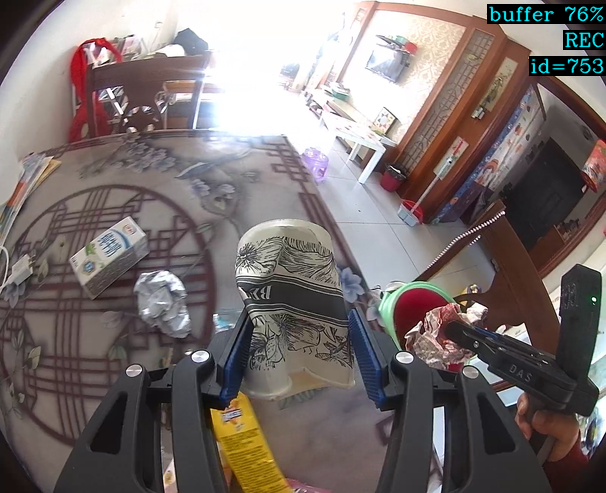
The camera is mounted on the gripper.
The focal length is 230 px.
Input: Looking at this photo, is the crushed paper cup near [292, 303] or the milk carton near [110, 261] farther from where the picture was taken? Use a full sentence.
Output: Out of the crushed paper cup near [292, 303] and the milk carton near [110, 261], the one further from the camera is the milk carton.
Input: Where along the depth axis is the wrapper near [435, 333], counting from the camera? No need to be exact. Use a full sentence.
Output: The wrapper near [435, 333] lies at roughly 18 cm from the camera.
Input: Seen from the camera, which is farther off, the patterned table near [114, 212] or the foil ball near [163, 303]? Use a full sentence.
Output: Between the patterned table near [114, 212] and the foil ball near [163, 303], the object deeper in the scene is the patterned table.
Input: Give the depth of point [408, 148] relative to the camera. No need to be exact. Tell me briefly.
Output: The distance between the lens and point [408, 148] is 217 cm.
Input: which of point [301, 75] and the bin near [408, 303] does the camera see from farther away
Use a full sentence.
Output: As for point [301, 75] and the bin near [408, 303], the farther away is point [301, 75].
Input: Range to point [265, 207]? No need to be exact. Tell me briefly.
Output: Along the camera's viewing axis, point [265, 207] is 41 cm out.
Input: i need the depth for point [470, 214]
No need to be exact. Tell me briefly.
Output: The photo places point [470, 214] at a depth of 253 cm.
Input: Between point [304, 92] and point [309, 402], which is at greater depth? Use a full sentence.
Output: Out of point [304, 92] and point [309, 402], the one further from the camera is point [304, 92].
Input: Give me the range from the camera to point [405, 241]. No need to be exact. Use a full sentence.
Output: From where the picture was taken, point [405, 241] is about 185 cm away.
